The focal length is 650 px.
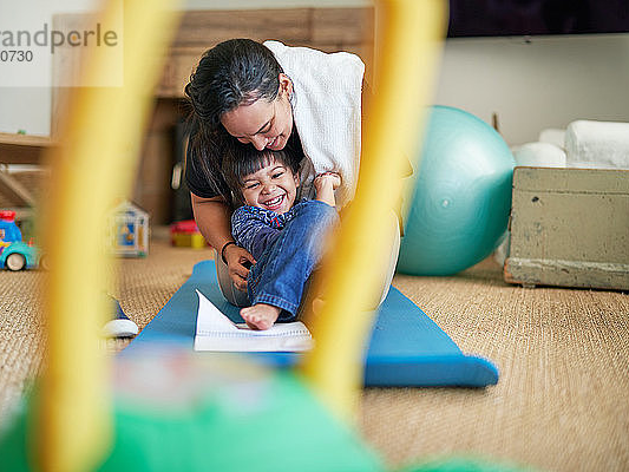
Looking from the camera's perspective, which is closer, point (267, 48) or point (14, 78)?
point (267, 48)

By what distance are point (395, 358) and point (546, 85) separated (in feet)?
8.94

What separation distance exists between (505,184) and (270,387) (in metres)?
1.73

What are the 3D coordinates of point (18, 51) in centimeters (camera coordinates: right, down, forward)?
(-173, -108, 374)

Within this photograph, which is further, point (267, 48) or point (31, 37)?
point (31, 37)

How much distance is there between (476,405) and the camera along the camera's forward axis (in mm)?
895

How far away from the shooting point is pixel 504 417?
86cm

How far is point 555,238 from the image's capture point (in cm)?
199

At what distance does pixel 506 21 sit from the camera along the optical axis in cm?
313

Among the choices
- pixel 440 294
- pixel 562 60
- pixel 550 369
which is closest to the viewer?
pixel 550 369

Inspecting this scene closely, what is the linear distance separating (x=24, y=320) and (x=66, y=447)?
1.03m

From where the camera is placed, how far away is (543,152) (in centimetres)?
237

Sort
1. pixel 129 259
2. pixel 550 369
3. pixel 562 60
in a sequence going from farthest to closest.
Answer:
pixel 562 60 > pixel 129 259 > pixel 550 369

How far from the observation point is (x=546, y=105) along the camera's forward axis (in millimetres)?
3284

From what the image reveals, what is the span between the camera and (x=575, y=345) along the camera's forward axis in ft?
4.11

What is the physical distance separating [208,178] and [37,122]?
9.48ft

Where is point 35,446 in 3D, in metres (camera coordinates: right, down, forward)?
(-0.18, 0.13, 0.41)

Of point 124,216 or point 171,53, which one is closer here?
point 124,216

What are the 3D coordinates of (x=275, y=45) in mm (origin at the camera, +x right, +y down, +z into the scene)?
(-80, -390, 1318)

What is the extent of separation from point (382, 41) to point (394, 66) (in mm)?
23

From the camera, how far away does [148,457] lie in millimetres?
424

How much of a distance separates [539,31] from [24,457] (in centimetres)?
316

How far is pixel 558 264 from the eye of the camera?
6.50 ft
